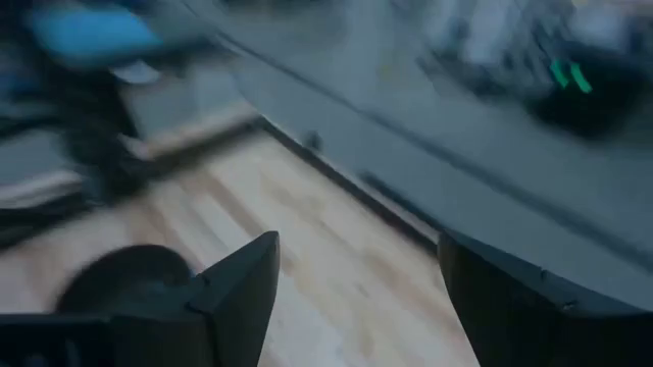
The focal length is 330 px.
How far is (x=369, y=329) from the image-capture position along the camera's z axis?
1.614ft

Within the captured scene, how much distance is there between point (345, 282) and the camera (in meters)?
0.546

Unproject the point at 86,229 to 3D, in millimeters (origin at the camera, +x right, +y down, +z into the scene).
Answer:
(-453, 84, 614)

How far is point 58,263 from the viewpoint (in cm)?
56.2

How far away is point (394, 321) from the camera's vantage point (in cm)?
50.1

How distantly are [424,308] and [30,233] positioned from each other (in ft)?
2.346

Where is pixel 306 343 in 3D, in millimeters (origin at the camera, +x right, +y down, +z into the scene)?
(-30, 229, 477)

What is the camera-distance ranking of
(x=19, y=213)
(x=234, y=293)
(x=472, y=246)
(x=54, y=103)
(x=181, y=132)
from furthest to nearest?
(x=181, y=132), (x=19, y=213), (x=54, y=103), (x=472, y=246), (x=234, y=293)

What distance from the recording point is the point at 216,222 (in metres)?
0.630

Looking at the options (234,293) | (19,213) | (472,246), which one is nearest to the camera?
(234,293)

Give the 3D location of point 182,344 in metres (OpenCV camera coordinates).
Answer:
(-0.022, 0.024, 0.049)

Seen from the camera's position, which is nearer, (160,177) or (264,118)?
(160,177)

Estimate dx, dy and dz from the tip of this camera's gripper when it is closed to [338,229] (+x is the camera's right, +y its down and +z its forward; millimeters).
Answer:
(10, 66, 516)

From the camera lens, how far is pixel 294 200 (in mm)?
677

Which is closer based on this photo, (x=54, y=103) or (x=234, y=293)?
(x=234, y=293)

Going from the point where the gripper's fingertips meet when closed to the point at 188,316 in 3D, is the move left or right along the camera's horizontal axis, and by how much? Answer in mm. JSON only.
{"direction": "left", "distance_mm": 34}

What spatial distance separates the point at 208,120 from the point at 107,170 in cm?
26.4

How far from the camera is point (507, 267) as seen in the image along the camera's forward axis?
0.254 feet

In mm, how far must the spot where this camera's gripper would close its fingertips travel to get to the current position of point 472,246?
35

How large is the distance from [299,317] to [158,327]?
0.497 m

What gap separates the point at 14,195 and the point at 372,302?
720 mm

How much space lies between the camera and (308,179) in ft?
2.358

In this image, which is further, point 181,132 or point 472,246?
point 181,132

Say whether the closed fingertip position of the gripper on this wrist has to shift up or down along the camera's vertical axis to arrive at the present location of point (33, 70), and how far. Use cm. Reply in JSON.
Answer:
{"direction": "up", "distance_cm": 19.1}

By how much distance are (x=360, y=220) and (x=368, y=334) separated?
0.216m

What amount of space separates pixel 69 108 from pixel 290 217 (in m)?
0.424

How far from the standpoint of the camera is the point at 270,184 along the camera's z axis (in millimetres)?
707
